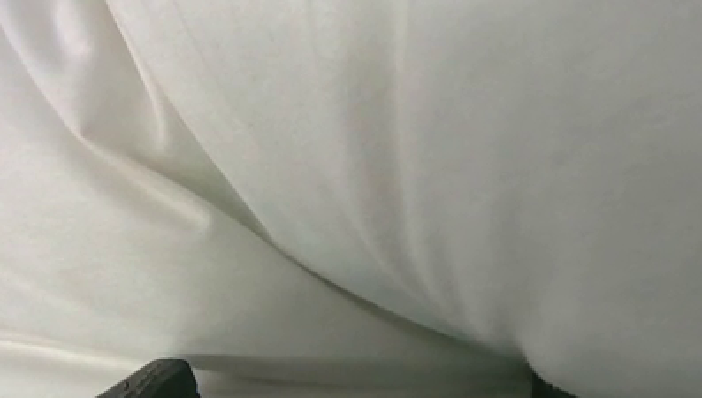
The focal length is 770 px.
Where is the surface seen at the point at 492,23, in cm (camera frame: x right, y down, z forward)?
(1.7, -2.0, 9.1)

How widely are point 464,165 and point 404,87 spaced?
1.3cm

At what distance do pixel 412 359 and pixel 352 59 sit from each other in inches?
2.22

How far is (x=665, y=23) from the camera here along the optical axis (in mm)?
80

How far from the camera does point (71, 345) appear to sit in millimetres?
150

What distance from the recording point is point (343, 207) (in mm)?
118

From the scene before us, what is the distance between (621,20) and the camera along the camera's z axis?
82 mm

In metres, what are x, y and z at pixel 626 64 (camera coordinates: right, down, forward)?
(0.030, -0.014, 0.083)

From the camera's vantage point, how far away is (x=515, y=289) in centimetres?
10.4

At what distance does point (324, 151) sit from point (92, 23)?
0.05 meters

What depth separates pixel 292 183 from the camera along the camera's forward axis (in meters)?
0.12

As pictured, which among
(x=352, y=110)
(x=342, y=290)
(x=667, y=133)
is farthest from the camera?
(x=342, y=290)

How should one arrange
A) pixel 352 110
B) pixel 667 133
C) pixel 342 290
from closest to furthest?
pixel 667 133 < pixel 352 110 < pixel 342 290

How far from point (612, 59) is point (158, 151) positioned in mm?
84

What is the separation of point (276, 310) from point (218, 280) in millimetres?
11

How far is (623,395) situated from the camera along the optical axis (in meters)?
0.10

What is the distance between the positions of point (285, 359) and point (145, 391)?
2.6cm

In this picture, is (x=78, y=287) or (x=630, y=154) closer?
(x=630, y=154)

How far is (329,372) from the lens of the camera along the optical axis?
0.450ft

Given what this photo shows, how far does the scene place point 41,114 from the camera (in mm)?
149

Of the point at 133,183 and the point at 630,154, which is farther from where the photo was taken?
the point at 133,183

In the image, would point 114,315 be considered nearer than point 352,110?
No

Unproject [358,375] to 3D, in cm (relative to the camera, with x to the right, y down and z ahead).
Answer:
(0.1, 3.2, 13.8)
